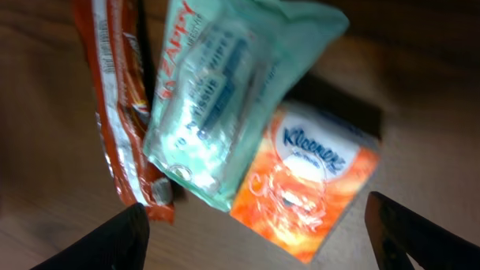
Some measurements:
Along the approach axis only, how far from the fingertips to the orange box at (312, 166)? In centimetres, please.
2.5 centimetres.

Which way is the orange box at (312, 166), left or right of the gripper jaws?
Right.

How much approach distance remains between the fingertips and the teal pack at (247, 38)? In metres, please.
0.035 metres.

